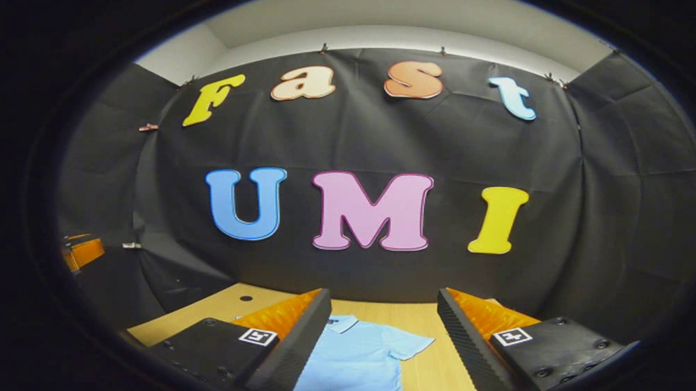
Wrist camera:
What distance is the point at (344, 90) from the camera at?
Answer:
approximately 56.9 cm
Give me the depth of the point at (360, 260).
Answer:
approximately 65.1 cm
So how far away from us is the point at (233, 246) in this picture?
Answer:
approximately 71.9 cm
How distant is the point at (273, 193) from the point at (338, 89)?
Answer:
approximately 42.2 cm
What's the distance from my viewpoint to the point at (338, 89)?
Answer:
approximately 57.0 cm
